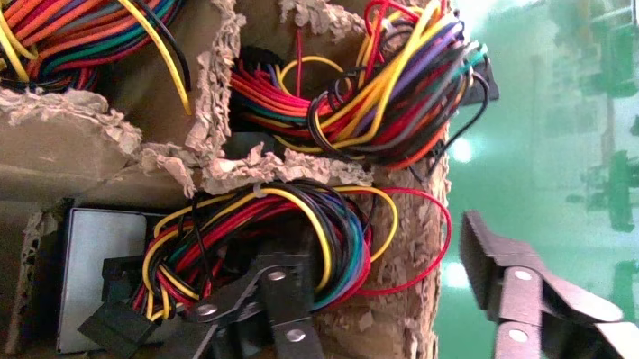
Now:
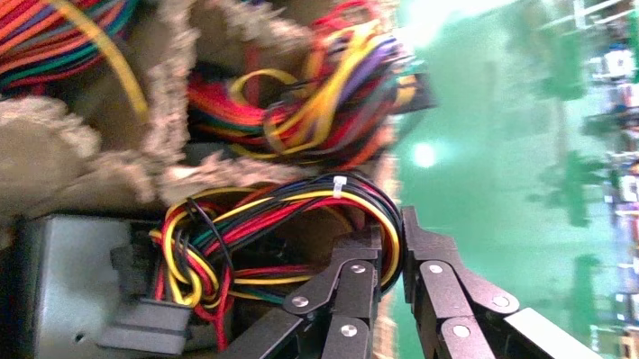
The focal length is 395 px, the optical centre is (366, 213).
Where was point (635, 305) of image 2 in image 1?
out of view
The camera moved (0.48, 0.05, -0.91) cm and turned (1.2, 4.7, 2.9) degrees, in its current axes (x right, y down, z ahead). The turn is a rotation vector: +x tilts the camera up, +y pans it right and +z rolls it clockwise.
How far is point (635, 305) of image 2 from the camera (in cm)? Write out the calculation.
Match in image 1: out of view, so can't triangulate
Depth ≈ 458.8 cm
